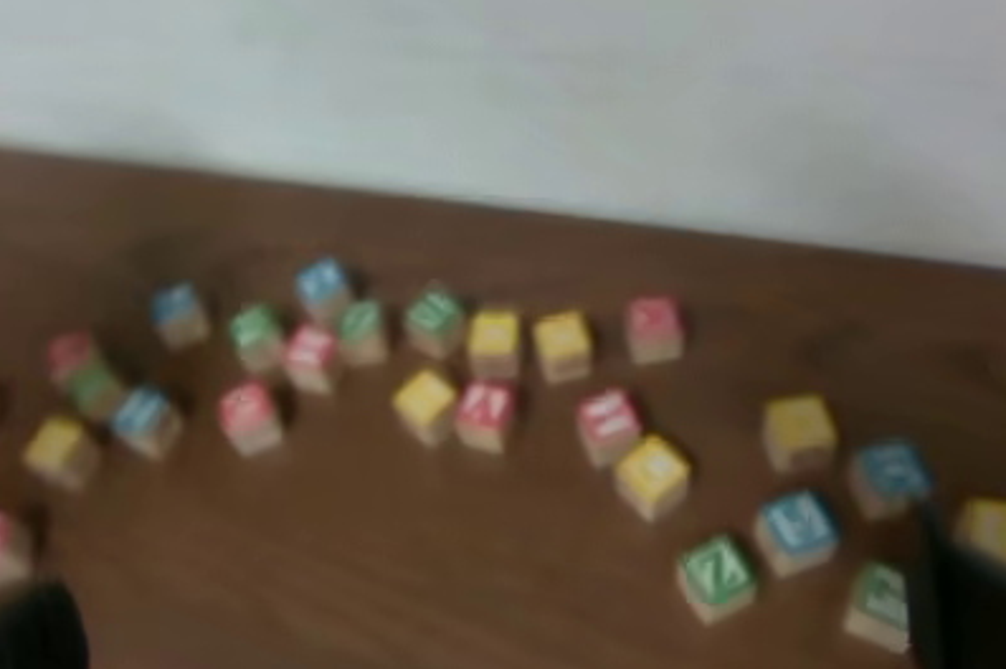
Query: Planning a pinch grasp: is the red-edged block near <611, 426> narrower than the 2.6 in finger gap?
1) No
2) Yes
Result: 2
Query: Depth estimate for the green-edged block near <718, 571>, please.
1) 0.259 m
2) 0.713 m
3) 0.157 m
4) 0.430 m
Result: 4
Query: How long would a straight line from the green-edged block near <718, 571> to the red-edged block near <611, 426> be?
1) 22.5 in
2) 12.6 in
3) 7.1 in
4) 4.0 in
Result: 4
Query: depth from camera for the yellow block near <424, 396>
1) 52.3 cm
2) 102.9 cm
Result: 1
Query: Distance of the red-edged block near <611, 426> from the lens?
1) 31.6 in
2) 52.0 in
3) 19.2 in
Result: 3
